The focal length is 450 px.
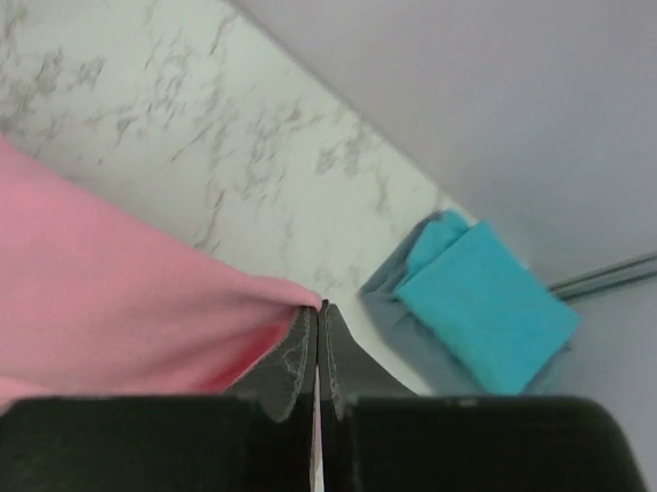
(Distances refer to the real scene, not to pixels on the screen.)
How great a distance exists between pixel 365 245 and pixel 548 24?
0.336m

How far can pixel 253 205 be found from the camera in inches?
23.12

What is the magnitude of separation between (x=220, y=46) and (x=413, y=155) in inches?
13.11

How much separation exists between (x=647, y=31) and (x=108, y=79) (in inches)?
23.83

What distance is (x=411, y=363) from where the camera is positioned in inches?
22.54

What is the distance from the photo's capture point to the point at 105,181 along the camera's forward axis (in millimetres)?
522

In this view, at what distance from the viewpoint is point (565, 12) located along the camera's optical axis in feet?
1.539

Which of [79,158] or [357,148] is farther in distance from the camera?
[357,148]

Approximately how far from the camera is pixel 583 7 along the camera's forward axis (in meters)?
0.458

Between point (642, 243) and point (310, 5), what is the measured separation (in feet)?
1.831

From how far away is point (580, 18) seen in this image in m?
0.466

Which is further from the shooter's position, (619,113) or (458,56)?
(458,56)

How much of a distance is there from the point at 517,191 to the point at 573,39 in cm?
22.5

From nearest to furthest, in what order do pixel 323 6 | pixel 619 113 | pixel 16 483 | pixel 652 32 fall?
pixel 16 483, pixel 652 32, pixel 619 113, pixel 323 6

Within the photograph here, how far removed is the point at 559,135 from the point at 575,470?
61.9 cm

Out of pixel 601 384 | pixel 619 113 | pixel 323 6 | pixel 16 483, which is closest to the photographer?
pixel 16 483

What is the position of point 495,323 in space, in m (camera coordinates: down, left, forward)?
(0.097, -0.208, 0.559)

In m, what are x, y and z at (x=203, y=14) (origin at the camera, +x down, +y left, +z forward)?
(-0.342, 0.185, 0.663)

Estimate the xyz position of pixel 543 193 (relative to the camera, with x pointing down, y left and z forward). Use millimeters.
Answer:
(-74, -304, 636)

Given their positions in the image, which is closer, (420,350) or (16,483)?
(16,483)

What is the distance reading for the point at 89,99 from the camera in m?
0.548

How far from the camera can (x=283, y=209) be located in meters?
0.602

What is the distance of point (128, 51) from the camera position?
593 millimetres
